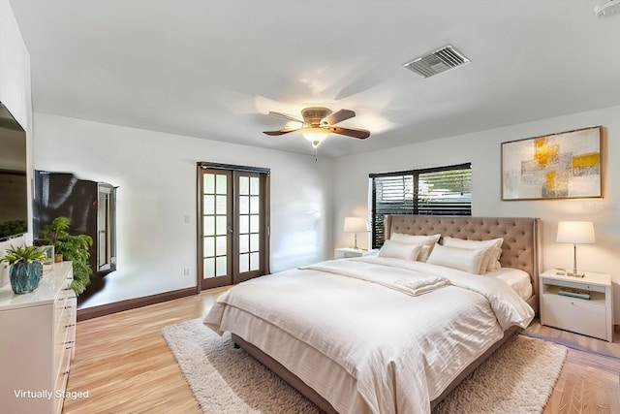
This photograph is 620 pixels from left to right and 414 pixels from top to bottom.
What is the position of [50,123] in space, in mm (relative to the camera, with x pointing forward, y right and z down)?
(3365, -2997, -964)

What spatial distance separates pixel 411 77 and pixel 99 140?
3.73 m

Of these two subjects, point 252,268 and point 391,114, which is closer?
point 391,114

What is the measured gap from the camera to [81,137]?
11.7 ft

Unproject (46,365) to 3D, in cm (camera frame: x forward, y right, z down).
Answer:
(151, -137, 82)

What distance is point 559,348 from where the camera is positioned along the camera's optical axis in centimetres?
270

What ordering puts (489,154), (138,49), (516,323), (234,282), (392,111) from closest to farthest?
(138,49)
(516,323)
(392,111)
(489,154)
(234,282)

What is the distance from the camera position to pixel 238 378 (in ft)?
7.54

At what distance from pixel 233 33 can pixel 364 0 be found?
0.81 metres

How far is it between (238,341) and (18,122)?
2.27m

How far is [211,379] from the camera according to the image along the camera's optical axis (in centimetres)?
228

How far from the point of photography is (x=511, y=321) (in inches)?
95.3

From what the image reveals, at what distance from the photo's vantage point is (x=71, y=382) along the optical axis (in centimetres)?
228

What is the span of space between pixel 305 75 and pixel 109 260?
3246 mm

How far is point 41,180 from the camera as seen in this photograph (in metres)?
3.14

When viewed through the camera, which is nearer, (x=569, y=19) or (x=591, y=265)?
(x=569, y=19)

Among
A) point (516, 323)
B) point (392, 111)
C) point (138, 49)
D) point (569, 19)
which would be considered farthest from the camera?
point (392, 111)

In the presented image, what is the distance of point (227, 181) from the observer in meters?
4.91

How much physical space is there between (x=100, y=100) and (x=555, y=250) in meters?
5.33

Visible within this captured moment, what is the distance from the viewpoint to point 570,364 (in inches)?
97.8

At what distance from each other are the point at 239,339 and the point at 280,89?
2288 mm

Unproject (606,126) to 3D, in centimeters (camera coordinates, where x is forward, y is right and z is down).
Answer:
(313, 319, -86)

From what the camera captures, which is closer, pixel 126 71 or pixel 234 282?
pixel 126 71
